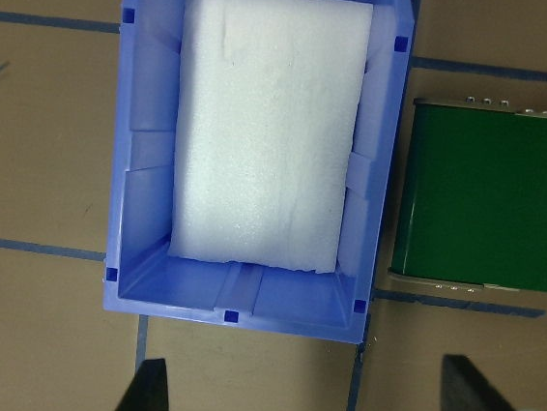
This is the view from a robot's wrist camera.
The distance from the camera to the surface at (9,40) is 454 mm.
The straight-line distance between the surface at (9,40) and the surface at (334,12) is 330 mm.
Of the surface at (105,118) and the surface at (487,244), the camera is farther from the surface at (105,118).
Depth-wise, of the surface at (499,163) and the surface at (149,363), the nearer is the surface at (149,363).
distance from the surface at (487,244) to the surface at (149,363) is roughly 337 mm
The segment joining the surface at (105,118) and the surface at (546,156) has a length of 414 mm.
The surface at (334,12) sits 410 mm from the camera.
